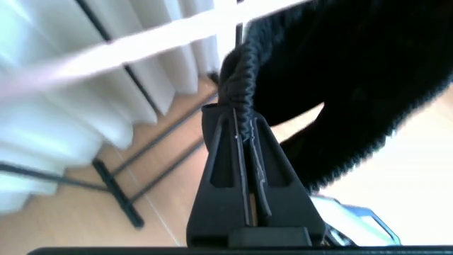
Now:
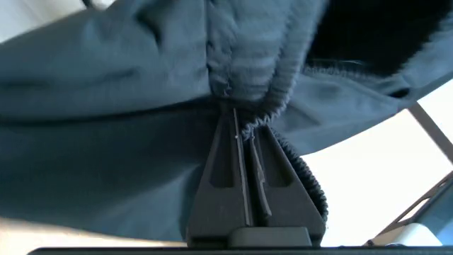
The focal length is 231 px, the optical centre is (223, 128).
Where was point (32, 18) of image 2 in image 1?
[44, 40]
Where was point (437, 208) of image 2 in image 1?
out of view
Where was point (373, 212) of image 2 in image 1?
[446, 218]
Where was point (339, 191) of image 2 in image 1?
[395, 195]
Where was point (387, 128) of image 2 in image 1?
[440, 116]
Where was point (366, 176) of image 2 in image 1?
[425, 173]
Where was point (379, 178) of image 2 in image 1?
[444, 175]
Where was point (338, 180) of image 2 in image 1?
[391, 182]
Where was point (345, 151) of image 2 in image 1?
[392, 147]
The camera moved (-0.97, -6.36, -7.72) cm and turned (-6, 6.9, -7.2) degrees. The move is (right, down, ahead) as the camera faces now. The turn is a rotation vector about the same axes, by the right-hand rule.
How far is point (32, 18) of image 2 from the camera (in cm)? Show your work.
Same point in image 1: (44, 40)
Lens distortion: small
With the camera's turn undone = (44, 40) rotated by (6, -6.9, 7.2) degrees = (-1, -29)
Shift in y = -29 - 18 = -47 px
Pixels from centre = -29 - 128 = -157 px
Depth = (focal length × move down - pixels from centre × move ahead) / shift = (231 × (-6.36) - (-157) × (-7.72)) / (-47) = (-1469.16 - 1212.04) / (-47) = -2681.2 / (-47) = 57.0 cm
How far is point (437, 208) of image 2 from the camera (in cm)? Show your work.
Same point in image 1: out of view, so can't triangulate
Depth ≈ 38.0 cm
